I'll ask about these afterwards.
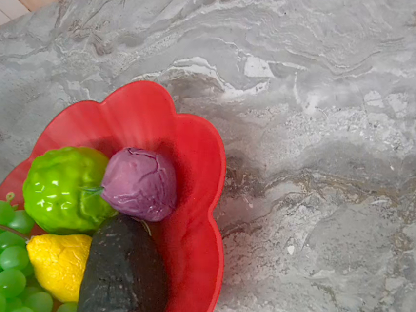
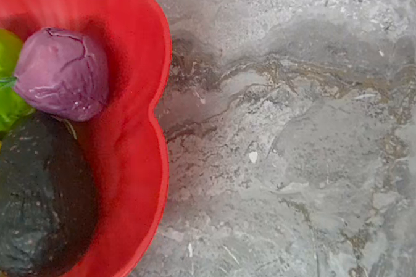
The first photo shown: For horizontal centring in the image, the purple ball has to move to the right.
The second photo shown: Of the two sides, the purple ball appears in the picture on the left.
